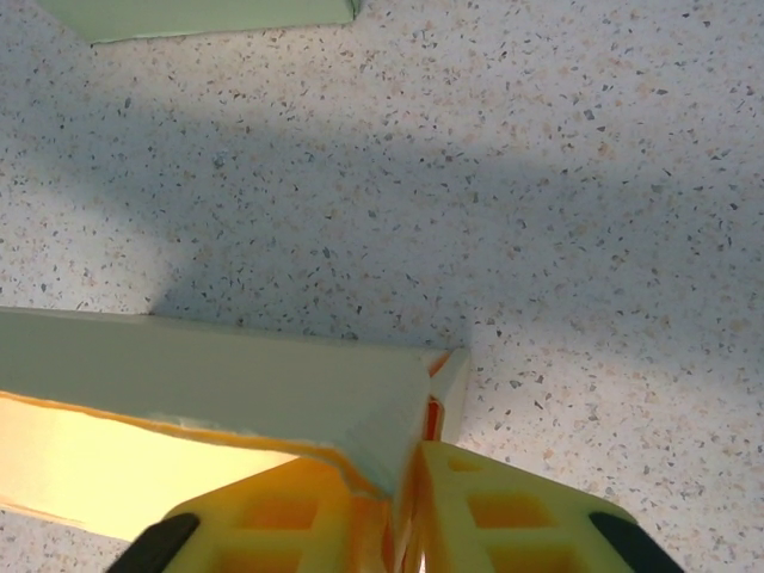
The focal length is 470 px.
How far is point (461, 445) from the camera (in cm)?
19.1
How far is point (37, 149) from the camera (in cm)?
24.8
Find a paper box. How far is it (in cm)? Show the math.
Pixel: (99, 20)
Edges: (61, 21), (349, 21)
Span in pixels = 349 - 61 = 288 px
Physical span ≈ 14.3 cm
Distance from the camera = focal length · physical span / span in pixels = 470 · 14.3 / 288 = 23.3 cm
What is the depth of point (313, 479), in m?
0.07
